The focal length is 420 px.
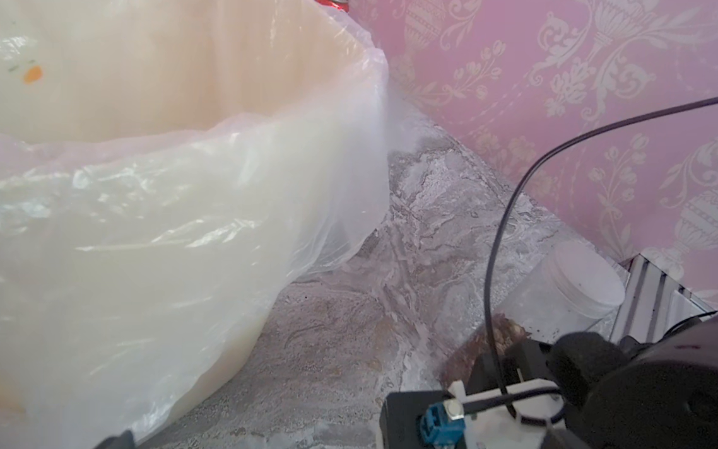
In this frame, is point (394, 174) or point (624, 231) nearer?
point (394, 174)

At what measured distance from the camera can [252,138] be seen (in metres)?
0.136

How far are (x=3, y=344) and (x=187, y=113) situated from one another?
26.4cm

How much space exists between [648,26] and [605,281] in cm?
47.2

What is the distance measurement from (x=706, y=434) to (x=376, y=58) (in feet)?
0.561

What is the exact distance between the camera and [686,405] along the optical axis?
4.30 inches

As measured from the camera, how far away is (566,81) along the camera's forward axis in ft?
2.296

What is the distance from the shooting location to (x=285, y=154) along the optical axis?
0.146m

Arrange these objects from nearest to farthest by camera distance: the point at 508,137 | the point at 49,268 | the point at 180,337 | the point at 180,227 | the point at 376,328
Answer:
the point at 49,268, the point at 180,227, the point at 180,337, the point at 376,328, the point at 508,137

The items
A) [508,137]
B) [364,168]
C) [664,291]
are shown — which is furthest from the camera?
[508,137]

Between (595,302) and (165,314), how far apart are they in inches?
11.75

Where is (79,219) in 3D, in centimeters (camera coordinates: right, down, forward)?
(-6.9, -0.1, 10.2)

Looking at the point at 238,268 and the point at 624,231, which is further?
the point at 624,231

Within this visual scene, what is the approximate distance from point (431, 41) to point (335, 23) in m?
0.643

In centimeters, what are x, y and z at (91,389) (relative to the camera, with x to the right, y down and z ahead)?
(-8.2, 4.7, 12.8)

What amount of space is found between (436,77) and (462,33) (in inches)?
3.54

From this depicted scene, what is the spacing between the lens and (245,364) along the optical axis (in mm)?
366

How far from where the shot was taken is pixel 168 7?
0.919ft

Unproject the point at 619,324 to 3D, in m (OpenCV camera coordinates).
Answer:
(0.348, 0.125, 0.592)

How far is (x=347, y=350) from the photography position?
0.411m

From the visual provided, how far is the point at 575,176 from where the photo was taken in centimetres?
74.7

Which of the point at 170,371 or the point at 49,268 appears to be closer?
the point at 49,268

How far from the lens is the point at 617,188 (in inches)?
28.20
